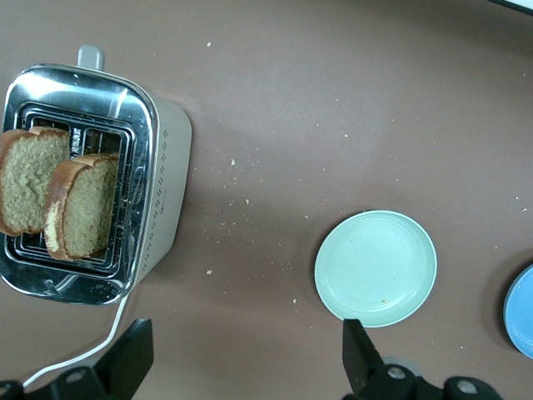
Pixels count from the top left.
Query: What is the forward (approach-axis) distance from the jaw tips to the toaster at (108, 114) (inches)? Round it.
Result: 6
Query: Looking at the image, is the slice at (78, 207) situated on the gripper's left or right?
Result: left
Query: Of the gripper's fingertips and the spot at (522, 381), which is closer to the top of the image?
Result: the gripper's fingertips
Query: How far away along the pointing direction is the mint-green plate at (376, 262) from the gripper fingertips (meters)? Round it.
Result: 0.36
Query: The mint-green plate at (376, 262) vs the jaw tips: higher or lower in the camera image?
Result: higher
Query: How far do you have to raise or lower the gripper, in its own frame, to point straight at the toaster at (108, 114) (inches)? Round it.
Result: 5 up
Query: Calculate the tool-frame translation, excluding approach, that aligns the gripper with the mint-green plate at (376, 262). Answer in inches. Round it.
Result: 7 right and 3 down
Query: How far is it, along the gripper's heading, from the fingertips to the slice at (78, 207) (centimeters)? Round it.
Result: 14
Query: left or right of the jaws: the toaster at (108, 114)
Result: left
